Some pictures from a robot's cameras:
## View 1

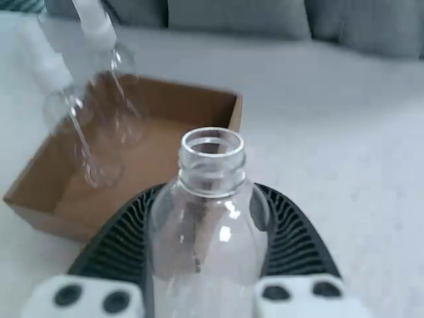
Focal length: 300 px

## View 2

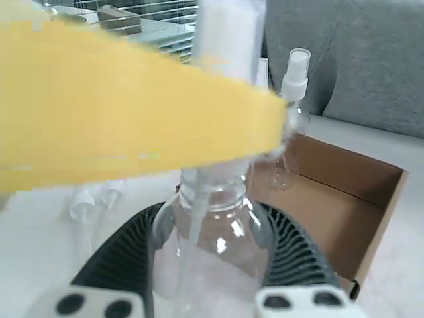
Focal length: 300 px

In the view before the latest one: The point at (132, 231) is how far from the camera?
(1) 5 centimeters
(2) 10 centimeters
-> 2
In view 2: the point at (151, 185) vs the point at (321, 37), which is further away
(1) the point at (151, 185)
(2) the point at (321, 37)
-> 2
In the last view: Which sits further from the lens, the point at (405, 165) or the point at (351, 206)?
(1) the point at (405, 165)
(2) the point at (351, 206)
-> 1
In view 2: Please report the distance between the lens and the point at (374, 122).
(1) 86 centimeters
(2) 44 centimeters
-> 2
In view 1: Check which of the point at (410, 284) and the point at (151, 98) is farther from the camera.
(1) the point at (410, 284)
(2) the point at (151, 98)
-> 2
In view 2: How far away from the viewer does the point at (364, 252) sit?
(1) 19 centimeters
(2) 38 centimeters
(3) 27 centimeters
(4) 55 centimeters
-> 3
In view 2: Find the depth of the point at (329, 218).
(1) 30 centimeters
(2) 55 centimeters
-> 1
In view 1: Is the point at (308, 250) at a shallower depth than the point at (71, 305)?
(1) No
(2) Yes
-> 1
